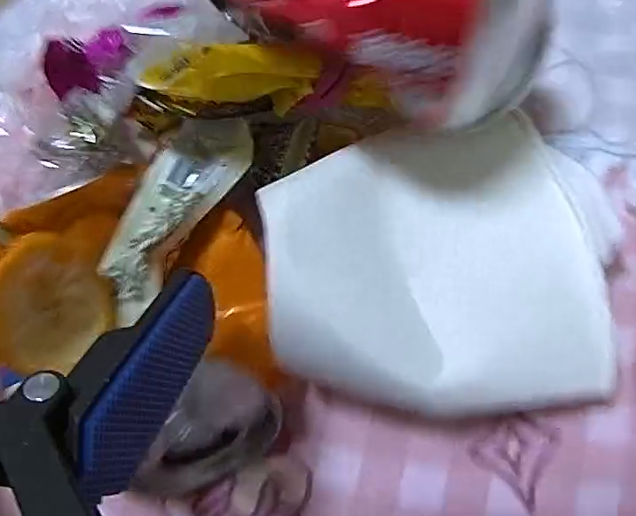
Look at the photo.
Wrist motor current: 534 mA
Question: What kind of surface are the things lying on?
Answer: They are on a pink and white checked cloth.

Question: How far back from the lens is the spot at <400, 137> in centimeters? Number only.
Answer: 15.5

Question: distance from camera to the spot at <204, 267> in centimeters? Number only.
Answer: 16.6

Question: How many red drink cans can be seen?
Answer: There is one red can.

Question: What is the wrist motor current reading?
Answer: The wrist motor current is 534 mA.

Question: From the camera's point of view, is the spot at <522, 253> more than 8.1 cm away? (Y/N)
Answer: Y

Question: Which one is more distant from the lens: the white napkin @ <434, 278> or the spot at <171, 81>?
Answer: spot at <171, 81>

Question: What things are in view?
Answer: A can, a folded white sheet, crumpled wrappers, a round yellowish-orange item, a clear plastic item and a blue-and-black gripper finger.

